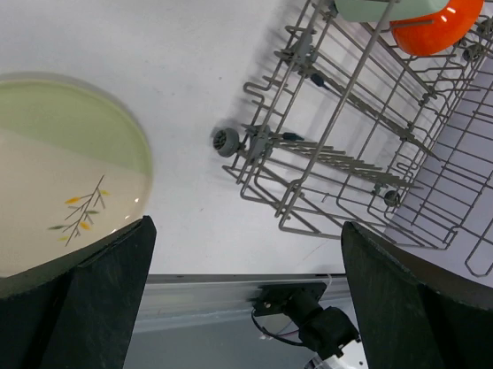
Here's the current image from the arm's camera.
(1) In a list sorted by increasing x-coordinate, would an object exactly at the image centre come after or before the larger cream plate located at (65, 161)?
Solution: after
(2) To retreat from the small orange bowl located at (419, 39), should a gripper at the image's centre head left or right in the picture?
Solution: left
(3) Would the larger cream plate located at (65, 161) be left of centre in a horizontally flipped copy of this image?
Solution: no
